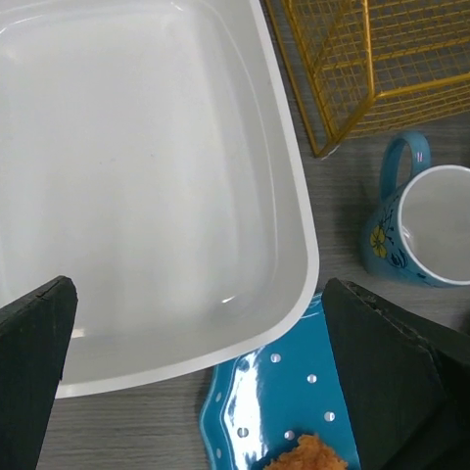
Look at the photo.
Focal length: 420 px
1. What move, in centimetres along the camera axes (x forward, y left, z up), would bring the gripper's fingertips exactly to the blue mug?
[19.3, -18.5, 1.9]
